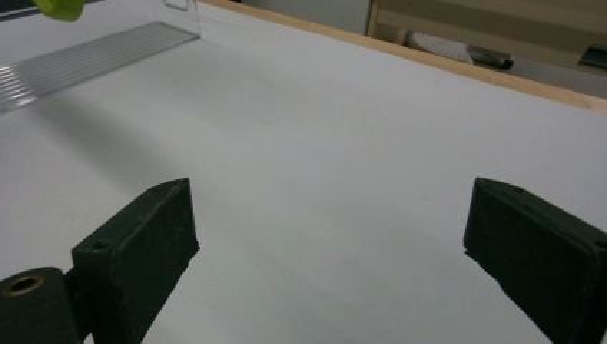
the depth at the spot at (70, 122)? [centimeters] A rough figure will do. 27 centimeters
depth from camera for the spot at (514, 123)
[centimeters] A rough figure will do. 30 centimeters
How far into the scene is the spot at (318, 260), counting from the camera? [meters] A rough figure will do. 0.18 meters
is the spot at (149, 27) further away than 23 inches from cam no
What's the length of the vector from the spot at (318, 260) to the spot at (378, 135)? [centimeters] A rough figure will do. 14 centimeters
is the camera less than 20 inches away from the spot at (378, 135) yes
